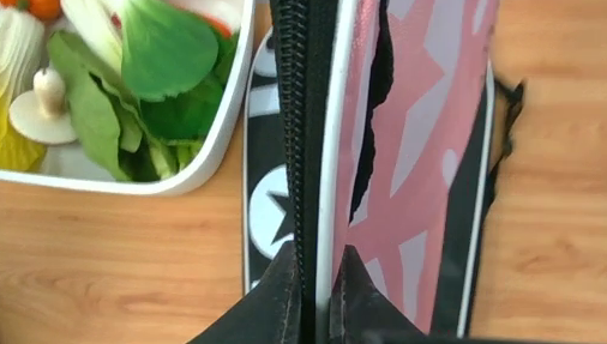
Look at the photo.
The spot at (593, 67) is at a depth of 48 cm.
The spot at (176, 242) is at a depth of 51 cm.
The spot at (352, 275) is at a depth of 11 cm.
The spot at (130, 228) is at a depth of 53 cm.
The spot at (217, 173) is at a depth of 53 cm.
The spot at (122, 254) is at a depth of 52 cm.
